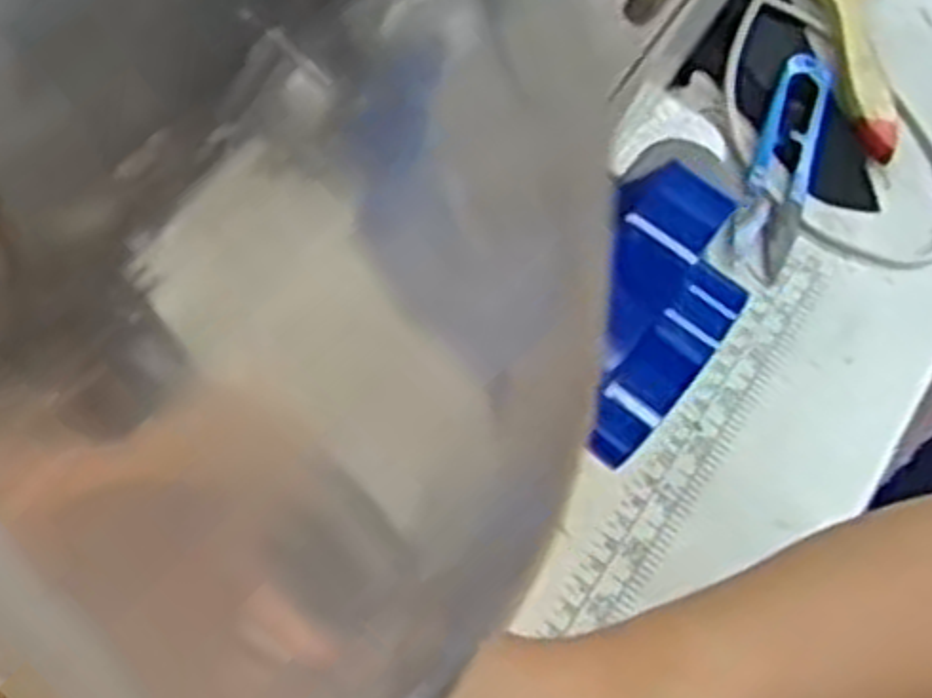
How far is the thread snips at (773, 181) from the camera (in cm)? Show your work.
Edges: (815, 54), (749, 274)
Physical size ~ 9.9 cm
Size in pixels = sqrt((815 - 749)**2 + (274 - 54)**2) = 230 px
Focal length ~ 1330 px
Distance = focal length * physical size / size in pixels = 1330 * 9.9 / 230 = 57.2 cm
